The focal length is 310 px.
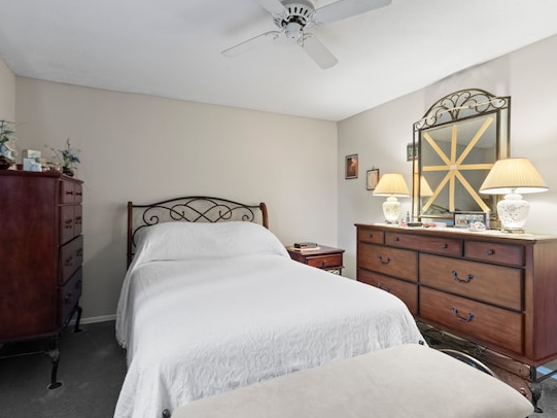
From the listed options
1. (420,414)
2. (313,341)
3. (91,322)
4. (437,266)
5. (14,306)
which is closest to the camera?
(420,414)

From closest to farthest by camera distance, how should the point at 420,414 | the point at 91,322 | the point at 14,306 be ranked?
the point at 420,414 → the point at 14,306 → the point at 91,322

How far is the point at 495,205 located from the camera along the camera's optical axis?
8.26 feet

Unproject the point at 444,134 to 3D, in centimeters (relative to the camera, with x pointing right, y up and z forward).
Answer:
(156, 70, 293)

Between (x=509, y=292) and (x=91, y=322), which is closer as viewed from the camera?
(x=509, y=292)

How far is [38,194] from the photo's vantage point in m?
2.01

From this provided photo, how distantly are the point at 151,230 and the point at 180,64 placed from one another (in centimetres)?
150

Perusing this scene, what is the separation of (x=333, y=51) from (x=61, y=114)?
8.64 feet

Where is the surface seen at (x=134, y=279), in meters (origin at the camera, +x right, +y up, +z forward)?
(-1.08, -0.53, 2.32)

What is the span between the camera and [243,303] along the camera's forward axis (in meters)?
1.65

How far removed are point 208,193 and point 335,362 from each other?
8.69 feet

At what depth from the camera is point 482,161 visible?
8.57 feet

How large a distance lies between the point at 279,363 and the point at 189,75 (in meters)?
2.56

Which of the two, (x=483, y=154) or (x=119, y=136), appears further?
(x=119, y=136)

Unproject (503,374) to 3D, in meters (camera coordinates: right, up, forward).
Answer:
(1.50, -1.10, 2.09)

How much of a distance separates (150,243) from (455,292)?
251 centimetres

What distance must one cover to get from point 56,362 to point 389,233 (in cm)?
274

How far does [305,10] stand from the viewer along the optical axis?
172 cm

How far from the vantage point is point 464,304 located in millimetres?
2253

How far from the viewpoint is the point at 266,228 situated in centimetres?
354

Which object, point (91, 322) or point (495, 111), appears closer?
point (495, 111)

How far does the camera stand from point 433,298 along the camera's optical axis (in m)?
2.47

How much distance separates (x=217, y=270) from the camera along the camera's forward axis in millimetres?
2419
